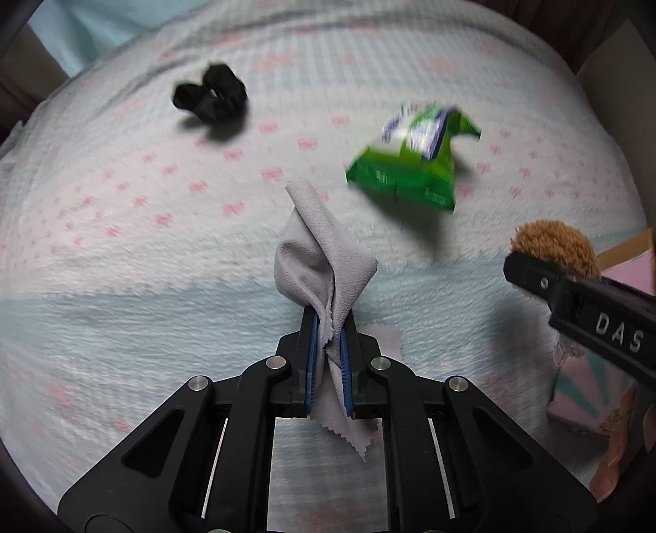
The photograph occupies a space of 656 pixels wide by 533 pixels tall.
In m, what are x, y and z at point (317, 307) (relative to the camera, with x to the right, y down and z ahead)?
(-0.005, 0.022, 0.108)

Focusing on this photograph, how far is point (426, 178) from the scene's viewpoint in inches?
5.40

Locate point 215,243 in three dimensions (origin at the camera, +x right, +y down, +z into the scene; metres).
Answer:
(-0.084, -0.009, 0.174)

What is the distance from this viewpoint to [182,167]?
0.637 feet

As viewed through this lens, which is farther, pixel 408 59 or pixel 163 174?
pixel 408 59

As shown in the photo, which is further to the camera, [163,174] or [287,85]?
[287,85]

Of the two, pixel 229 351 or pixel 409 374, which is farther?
pixel 229 351

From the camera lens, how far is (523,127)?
0.717 feet

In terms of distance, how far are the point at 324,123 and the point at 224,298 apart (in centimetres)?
17.3

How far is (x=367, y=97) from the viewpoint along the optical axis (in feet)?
0.74

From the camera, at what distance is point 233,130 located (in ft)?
0.68

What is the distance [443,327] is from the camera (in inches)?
6.22

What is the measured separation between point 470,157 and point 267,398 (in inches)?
9.81

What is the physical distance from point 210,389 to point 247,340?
9.4cm

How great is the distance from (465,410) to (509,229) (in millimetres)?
189

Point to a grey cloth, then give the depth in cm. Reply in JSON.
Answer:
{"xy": [323, 254], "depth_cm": 11.4}

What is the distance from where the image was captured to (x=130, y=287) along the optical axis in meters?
0.16

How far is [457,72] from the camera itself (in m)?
0.24
